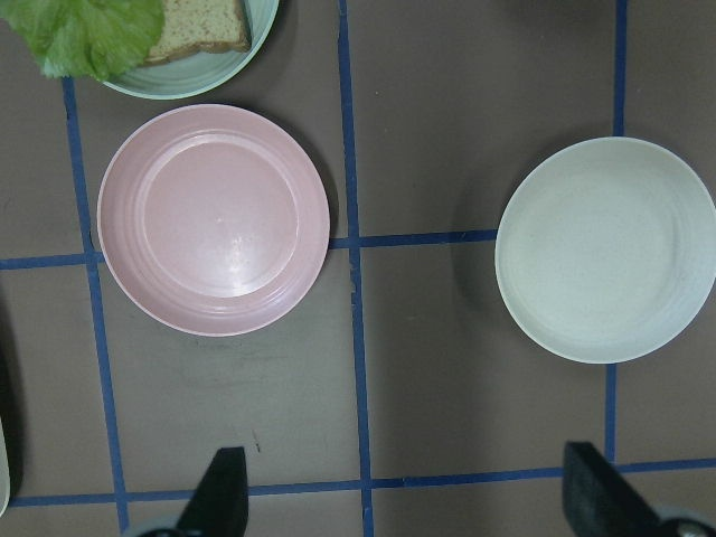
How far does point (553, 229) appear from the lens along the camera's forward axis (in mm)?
473

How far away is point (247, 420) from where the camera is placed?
0.505 m

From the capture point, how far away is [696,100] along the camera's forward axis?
1.532 ft

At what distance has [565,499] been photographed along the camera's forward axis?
14.7 cm

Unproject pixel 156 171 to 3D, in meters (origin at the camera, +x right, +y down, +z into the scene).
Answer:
(-0.185, -0.089, 0.469)

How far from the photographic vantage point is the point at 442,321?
0.493m

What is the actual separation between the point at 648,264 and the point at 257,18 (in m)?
0.414

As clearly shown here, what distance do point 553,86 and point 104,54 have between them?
1.273 ft

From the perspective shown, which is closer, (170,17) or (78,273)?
(170,17)

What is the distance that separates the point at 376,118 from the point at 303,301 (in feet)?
0.594

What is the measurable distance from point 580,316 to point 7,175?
541 mm

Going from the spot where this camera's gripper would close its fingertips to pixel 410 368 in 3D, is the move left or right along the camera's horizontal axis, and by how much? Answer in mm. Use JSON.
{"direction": "right", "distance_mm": 35}

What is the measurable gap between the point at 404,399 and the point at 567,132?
0.957 feet

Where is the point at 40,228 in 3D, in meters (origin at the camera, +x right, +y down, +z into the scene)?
(-0.294, -0.038, 0.476)

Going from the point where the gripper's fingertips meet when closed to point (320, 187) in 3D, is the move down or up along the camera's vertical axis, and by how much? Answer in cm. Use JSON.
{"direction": "up", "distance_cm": 13.2}

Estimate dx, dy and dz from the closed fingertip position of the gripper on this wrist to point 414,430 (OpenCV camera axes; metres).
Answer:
(0.040, 0.099, 0.348)

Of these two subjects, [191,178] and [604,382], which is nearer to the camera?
[191,178]

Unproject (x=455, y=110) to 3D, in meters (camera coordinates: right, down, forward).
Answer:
(0.085, -0.144, 0.466)

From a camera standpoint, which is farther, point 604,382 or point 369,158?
point 604,382

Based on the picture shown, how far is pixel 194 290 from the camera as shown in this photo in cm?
48.6

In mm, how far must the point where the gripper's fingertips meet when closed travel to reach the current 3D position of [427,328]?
338

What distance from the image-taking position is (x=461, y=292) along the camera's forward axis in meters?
0.490

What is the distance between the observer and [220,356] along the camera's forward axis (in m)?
0.495

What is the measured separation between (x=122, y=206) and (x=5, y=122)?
0.414ft

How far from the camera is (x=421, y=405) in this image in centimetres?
50.5
